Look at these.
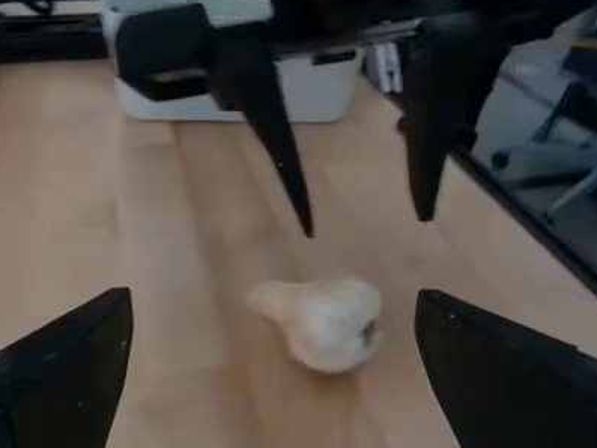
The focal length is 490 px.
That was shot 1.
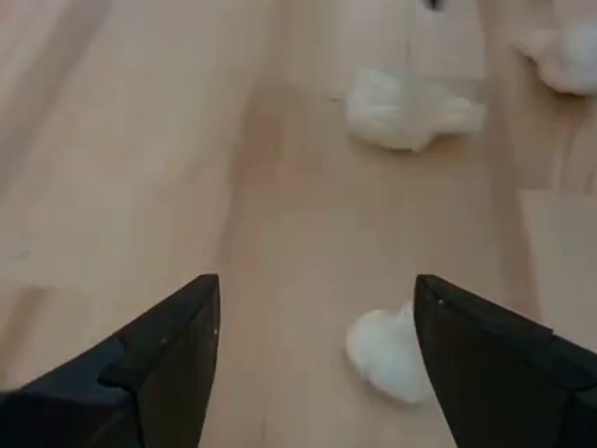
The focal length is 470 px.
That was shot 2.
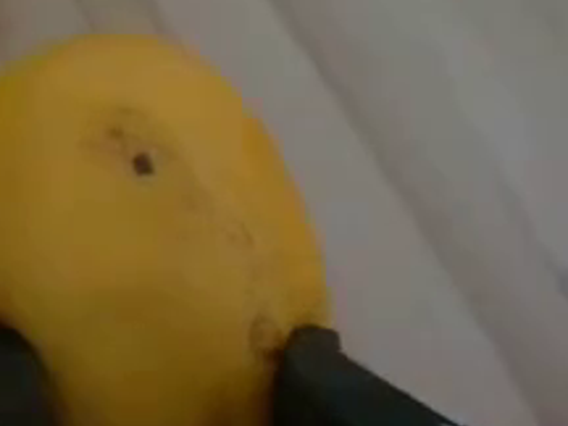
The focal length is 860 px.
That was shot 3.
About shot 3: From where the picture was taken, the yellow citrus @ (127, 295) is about 0.095 m away.
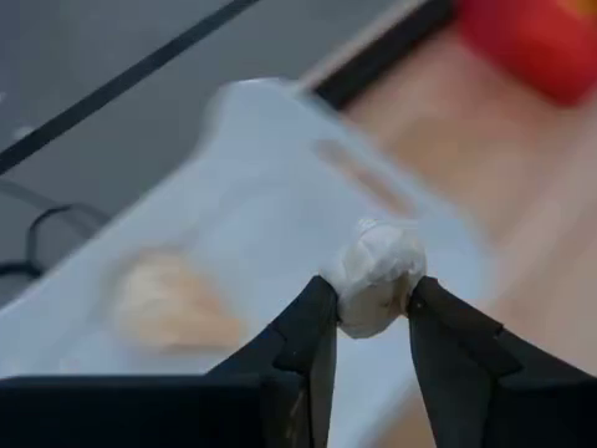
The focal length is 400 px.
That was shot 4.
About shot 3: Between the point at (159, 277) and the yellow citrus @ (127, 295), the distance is 0.004 m.
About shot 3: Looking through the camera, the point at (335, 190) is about 0.183 m away.
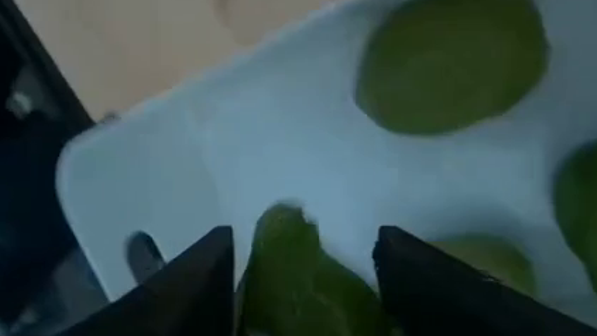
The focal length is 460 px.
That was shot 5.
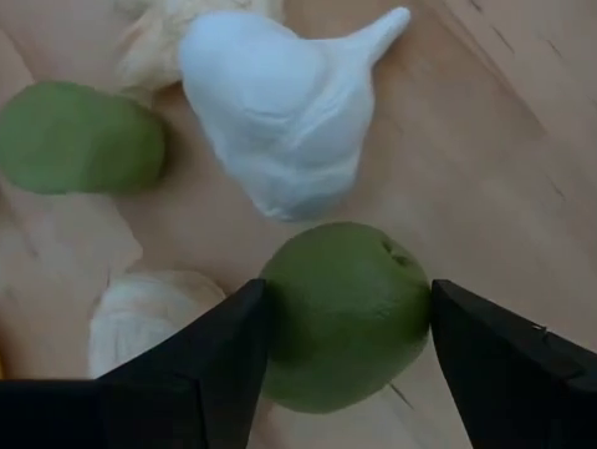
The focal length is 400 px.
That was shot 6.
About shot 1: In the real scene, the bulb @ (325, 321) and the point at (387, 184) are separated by 0.156 m, point to point.
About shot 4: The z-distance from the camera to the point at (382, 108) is 0.278 m.
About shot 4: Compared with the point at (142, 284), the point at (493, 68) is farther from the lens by 0.080 m.
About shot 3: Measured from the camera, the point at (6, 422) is 0.073 m away.
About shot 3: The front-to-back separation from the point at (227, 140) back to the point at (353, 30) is 0.087 m.
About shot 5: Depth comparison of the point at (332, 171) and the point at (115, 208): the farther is the point at (332, 171).
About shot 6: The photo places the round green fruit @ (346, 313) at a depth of 0.093 m.
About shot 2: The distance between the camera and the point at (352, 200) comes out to 0.236 m.
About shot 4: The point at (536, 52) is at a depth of 0.250 m.
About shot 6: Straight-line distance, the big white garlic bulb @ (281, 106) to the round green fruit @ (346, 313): 0.050 m.
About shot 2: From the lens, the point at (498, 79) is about 0.285 m away.
